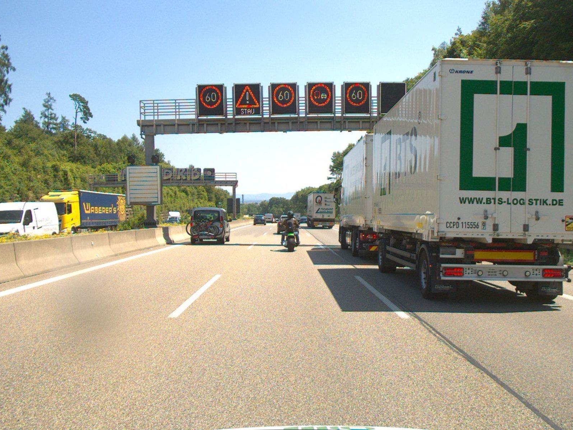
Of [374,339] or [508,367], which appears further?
[374,339]

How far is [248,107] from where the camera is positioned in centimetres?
3024

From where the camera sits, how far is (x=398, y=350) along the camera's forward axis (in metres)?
6.63

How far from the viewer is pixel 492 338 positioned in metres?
7.29

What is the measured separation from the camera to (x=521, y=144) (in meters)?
9.06

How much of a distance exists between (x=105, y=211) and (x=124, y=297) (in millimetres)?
49002

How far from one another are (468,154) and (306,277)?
6220mm

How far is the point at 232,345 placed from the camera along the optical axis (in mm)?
6931

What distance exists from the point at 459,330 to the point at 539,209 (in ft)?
8.52

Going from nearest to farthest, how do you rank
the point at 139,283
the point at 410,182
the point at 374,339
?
the point at 374,339 < the point at 410,182 < the point at 139,283

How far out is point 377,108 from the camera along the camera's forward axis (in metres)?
30.4

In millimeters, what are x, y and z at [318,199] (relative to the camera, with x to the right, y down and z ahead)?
(3577, -1682, 64346)

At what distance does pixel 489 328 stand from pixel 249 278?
7117 mm

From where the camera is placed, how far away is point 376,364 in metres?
5.94

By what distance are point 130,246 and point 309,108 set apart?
12003mm

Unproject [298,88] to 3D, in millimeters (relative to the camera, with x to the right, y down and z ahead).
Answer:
(631, -6272, 30005)

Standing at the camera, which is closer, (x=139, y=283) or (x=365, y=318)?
(x=365, y=318)

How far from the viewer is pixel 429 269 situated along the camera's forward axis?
1055cm

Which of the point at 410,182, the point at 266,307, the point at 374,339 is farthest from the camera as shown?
the point at 410,182

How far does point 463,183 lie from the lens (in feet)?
29.7

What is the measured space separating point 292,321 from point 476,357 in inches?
111

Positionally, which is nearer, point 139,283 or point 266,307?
point 266,307

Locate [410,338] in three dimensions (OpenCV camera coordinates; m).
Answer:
(1.56, 1.48, 7.25)
